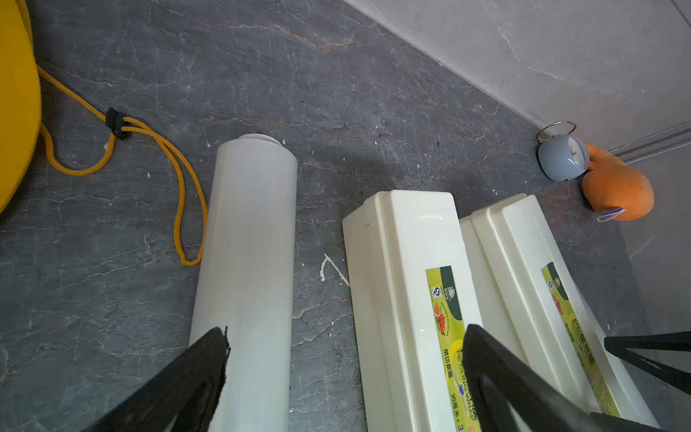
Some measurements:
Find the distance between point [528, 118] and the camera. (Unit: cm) 54.8 centimeters
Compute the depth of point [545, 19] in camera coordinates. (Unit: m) 0.401 meters
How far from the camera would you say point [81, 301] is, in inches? 6.5 inches
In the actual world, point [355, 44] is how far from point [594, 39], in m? 0.426 meters
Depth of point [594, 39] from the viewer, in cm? 41.8 centimeters
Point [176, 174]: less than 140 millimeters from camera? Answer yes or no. No
